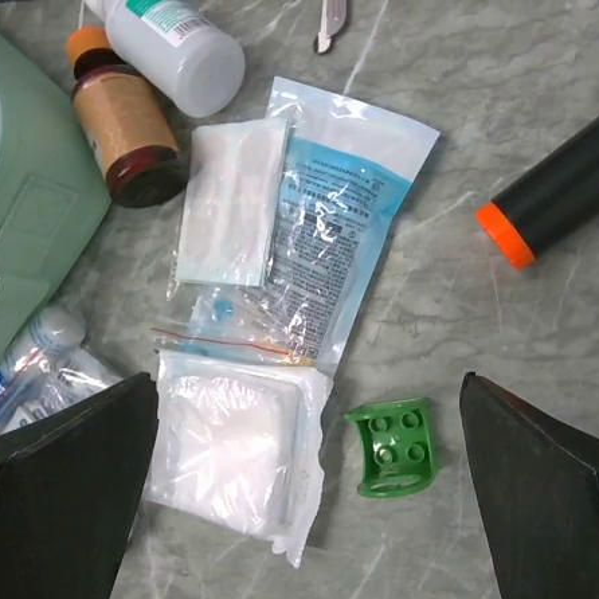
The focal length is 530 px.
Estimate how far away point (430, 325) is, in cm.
25.9
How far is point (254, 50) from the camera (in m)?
0.295
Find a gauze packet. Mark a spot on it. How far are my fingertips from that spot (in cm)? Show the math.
Where the fingertips would meet: pixel (308, 385), depth ≈ 14.9 cm
Gauze packet: pixel (234, 458), depth ≈ 28.4 cm
Forward = object depth - fingertip depth = 28.4 - 14.9 = 13.5 cm
Right of the fingertips ≈ -4.5 cm
Down from the fingertips ≈ 5.6 cm
Straight-line distance = sqrt(forward^2 + right^2 + down^2) = sqrt(13.5^2 + (-4.5)^2 + 5.6^2) = 15.3 cm
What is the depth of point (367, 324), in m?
0.270
